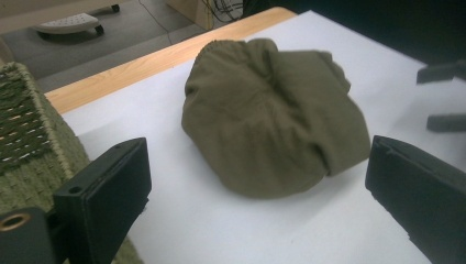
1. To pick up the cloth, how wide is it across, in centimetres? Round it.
20 centimeters
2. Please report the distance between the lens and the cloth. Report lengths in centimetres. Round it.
24 centimeters
